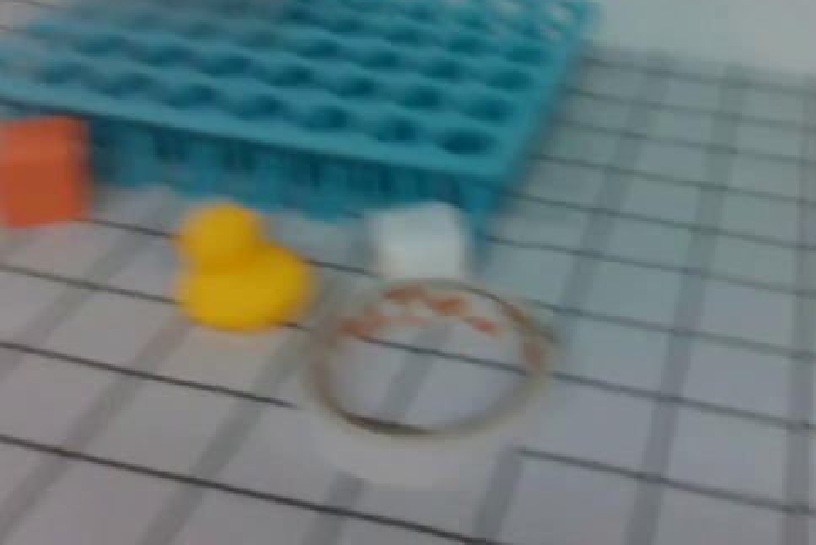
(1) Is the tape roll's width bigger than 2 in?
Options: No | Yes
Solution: Yes
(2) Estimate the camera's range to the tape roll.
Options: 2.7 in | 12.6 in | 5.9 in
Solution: 12.6 in
